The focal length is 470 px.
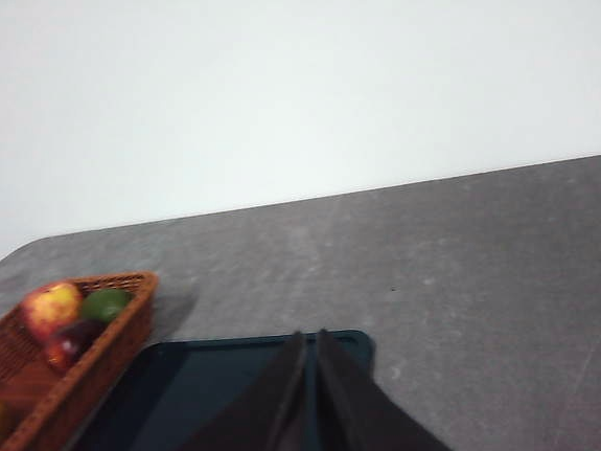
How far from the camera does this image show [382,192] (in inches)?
30.14

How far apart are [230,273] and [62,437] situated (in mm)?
281

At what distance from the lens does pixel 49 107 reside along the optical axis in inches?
33.07

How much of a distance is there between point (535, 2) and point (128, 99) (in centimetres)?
62.6

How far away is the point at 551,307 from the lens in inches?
17.33

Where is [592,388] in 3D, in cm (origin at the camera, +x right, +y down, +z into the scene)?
(22.1, 12.4, 35.3)

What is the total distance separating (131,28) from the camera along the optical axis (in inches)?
29.15

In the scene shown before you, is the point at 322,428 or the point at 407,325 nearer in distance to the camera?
the point at 322,428

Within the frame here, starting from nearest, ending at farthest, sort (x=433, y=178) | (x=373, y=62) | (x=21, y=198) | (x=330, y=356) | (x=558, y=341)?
(x=330, y=356) → (x=558, y=341) → (x=373, y=62) → (x=433, y=178) → (x=21, y=198)

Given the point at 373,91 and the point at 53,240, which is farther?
the point at 53,240

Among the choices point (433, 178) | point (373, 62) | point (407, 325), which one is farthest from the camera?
point (433, 178)

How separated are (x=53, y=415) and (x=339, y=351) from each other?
0.416 m

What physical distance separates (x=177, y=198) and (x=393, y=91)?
0.433 meters

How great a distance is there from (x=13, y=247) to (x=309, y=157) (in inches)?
27.52

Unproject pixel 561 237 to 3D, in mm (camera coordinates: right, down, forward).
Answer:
(296, 13, 532)

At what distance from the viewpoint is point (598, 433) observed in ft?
1.055

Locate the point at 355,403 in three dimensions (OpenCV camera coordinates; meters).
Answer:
(0.010, 0.032, 0.084)

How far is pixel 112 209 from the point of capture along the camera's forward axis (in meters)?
0.924

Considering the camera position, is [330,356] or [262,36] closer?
[330,356]

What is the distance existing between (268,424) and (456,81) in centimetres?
68.1

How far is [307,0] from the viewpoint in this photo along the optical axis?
2.182 ft

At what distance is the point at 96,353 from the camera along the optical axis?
1.518 feet

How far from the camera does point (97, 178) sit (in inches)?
35.19
